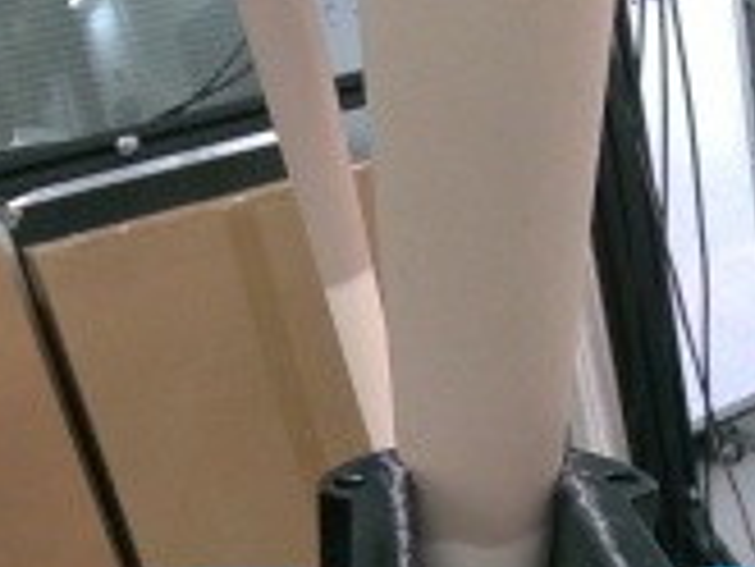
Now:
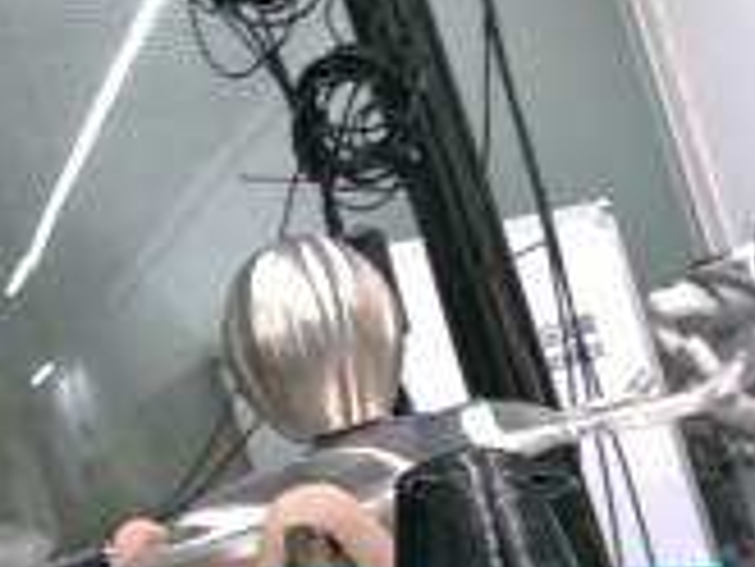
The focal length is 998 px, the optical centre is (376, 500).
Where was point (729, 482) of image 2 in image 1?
out of view
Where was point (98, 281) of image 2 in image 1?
out of view
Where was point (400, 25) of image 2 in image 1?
out of view
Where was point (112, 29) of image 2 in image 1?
out of view
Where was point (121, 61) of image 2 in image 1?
out of view
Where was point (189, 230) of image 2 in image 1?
out of view
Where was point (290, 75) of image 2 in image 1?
out of view
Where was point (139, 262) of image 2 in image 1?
out of view
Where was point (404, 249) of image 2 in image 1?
out of view
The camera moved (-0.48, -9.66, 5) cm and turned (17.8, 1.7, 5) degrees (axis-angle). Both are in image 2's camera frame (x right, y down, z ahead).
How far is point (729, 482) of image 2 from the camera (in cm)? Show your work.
In image 1: out of view, so can't triangulate
Depth ~ 288.7 cm
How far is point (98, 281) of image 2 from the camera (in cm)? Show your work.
In image 1: out of view, so can't triangulate
Depth ~ 272.6 cm
